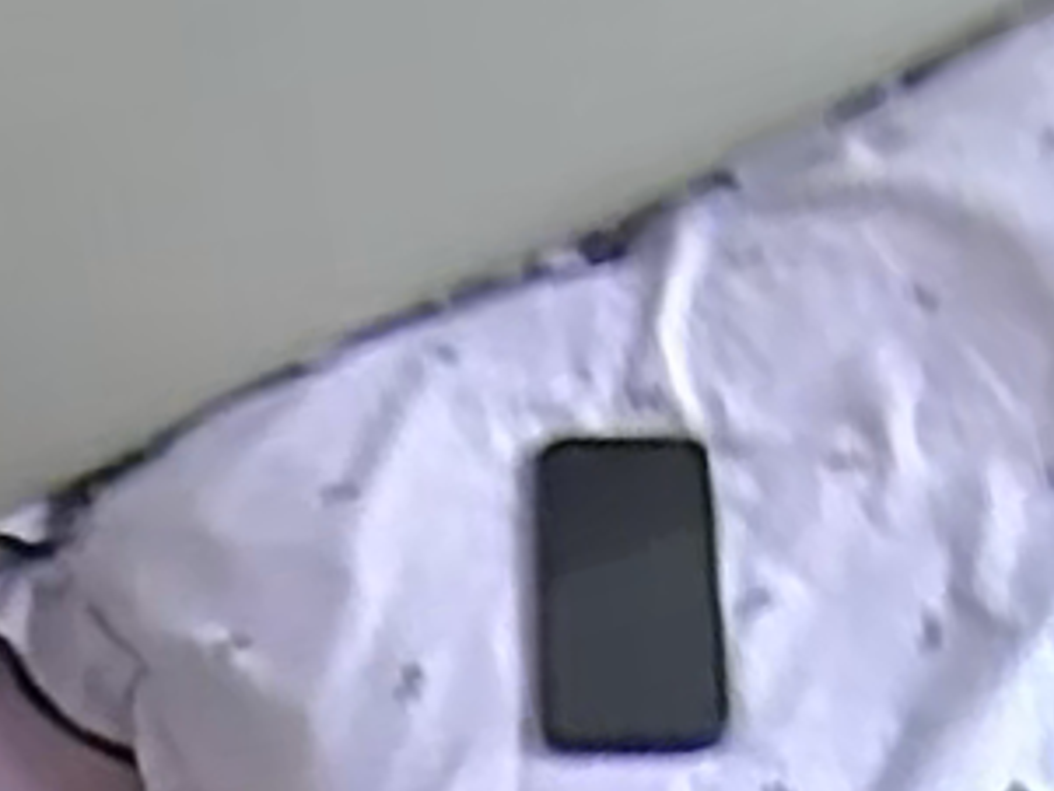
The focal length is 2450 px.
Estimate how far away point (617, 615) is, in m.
1.083
